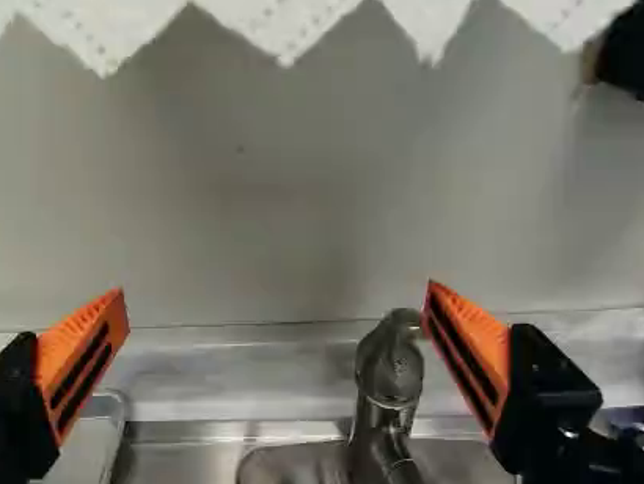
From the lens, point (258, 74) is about 0.246 m away.
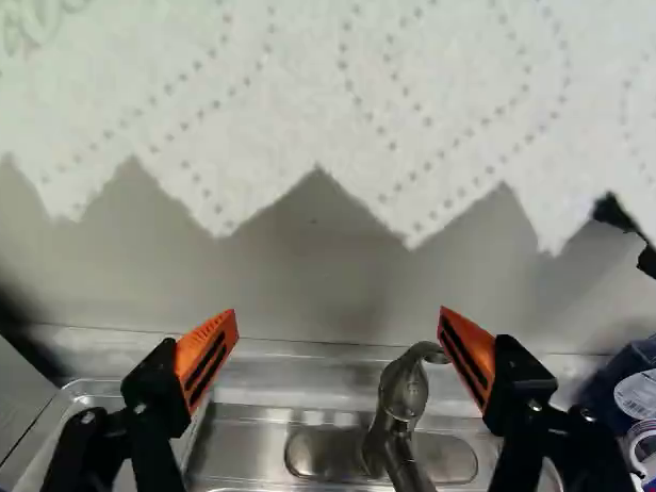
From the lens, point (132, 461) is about 0.084 m away.
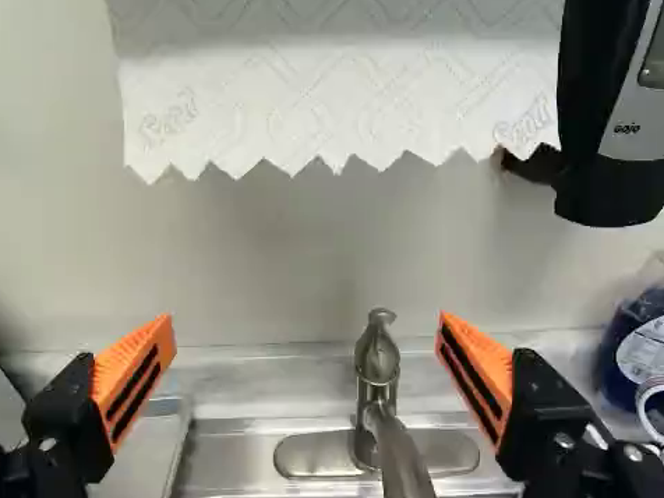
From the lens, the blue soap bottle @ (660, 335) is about 0.406 m away.
